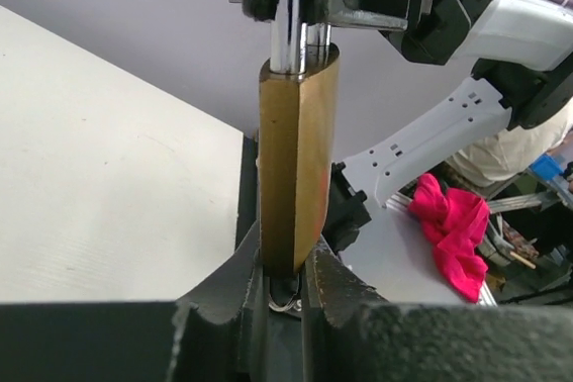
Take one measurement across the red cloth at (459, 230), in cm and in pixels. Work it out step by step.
Physical size: about 25.8 cm
Edge pixels: (433, 175), (483, 280)
Size in the image = sqrt((483 - 433)^2 + (280 - 175)^2) = 116 px
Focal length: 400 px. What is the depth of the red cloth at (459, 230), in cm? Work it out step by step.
Distance from the camera = focal length * physical size / size in the image = 400 * 25.8 / 116 = 89.0 cm
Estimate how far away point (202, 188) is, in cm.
55.4
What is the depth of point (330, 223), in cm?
45.3
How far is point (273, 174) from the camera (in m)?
0.09
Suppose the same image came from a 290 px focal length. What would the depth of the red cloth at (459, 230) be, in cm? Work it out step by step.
Distance from the camera = focal length * physical size / size in the image = 290 * 25.8 / 116 = 64.5 cm
